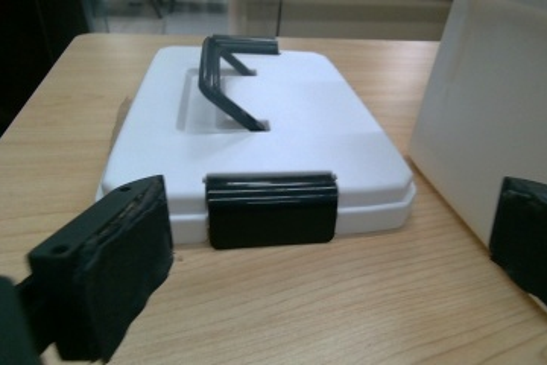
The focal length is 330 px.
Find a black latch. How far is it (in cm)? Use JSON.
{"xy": [271, 209], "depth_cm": 16.6}
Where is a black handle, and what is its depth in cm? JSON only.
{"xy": [216, 46], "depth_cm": 25.6}
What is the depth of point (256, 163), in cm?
18.4
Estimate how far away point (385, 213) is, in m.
0.185
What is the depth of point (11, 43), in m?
1.042
